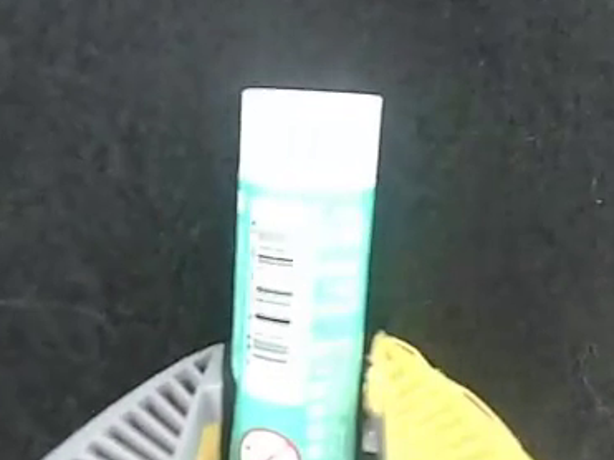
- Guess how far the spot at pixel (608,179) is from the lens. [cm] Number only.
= 15.8
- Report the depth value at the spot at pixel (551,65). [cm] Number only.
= 14.9
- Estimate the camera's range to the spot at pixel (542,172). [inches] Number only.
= 6.1
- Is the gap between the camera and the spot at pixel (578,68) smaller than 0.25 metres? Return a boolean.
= true
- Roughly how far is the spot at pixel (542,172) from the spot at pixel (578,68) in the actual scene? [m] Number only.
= 0.022
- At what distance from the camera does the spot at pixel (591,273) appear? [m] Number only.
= 0.163
